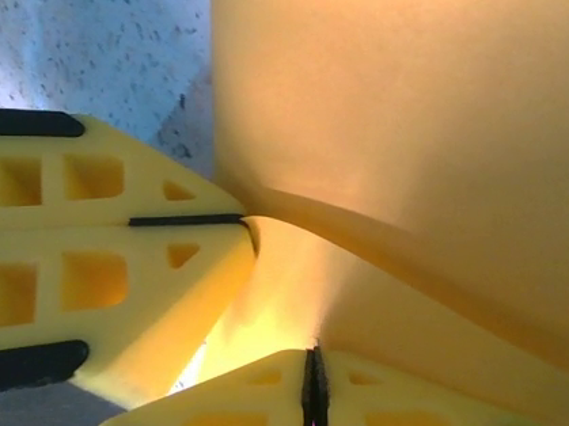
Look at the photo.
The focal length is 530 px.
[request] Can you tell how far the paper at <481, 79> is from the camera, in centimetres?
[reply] 6.7 cm
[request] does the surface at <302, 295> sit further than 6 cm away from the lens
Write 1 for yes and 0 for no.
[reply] 1
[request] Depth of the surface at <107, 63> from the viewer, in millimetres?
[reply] 135 mm
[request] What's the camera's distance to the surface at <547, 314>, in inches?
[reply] 2.8 in
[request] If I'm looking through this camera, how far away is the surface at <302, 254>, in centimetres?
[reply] 9.9 cm
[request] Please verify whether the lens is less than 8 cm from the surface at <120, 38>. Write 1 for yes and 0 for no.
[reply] 0
